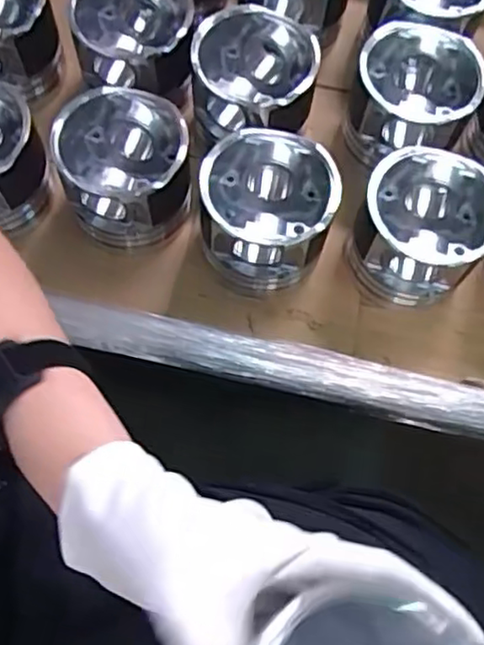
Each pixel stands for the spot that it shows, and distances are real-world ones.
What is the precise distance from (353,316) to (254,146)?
7.02 inches

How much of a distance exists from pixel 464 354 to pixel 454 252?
107 millimetres

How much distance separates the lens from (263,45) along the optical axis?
633mm

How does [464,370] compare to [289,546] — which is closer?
[289,546]

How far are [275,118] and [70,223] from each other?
225mm

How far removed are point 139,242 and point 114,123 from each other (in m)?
0.106

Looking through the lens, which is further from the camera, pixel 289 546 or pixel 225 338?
pixel 225 338

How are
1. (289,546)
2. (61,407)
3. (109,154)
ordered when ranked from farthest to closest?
1. (109,154)
2. (61,407)
3. (289,546)

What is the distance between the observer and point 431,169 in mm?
573

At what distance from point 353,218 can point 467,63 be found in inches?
6.97

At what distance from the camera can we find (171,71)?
2.062 feet

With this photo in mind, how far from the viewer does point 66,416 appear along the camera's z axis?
0.317m

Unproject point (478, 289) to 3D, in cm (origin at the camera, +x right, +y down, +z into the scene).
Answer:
(22.0, -3.0, 62.0)

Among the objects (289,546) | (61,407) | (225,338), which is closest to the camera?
(289,546)

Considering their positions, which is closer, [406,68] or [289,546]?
[289,546]

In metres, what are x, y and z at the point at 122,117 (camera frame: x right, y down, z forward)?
(-0.104, -0.178, 0.590)

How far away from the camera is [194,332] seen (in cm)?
55.6

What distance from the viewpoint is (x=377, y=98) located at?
0.593 m

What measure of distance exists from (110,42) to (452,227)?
1.145ft

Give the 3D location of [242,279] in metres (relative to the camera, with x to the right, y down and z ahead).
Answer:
(0.000, -0.038, 0.596)

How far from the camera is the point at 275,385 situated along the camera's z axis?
58.6 cm

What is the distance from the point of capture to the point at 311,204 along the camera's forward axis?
58.8 centimetres

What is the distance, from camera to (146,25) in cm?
67.9
